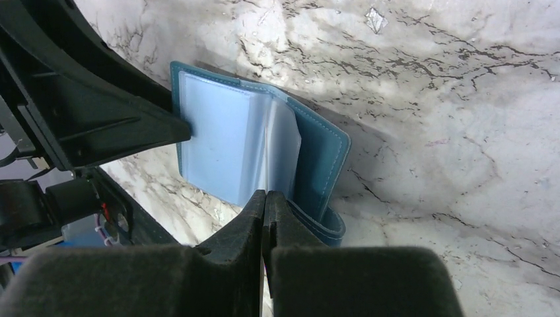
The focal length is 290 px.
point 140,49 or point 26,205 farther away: point 26,205
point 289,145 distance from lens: 15.8 centimetres
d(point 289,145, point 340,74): 4.8 centimetres
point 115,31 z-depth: 29.2 centimetres
